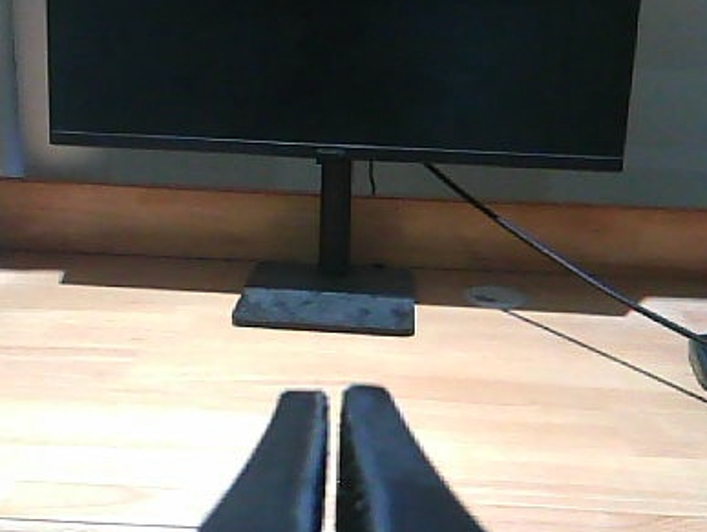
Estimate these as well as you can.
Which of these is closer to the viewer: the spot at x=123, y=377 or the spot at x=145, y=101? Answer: The spot at x=123, y=377
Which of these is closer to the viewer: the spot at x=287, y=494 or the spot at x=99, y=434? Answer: The spot at x=287, y=494
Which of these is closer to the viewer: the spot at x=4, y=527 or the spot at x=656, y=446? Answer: The spot at x=4, y=527
